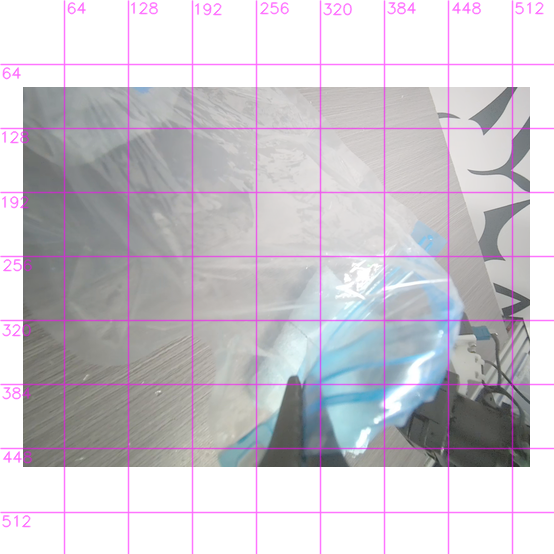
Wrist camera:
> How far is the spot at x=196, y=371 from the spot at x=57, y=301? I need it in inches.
4.7 inches.
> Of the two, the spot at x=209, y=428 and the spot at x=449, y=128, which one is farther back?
The spot at x=449, y=128.
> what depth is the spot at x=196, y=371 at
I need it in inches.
8.5 inches.
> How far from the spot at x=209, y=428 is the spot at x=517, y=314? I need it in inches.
27.0 inches.
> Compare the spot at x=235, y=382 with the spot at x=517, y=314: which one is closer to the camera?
The spot at x=235, y=382.
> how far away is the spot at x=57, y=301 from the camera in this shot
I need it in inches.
7.3 inches.
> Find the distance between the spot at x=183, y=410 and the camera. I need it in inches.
8.3 inches.
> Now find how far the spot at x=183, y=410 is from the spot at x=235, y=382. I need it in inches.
1.9 inches.
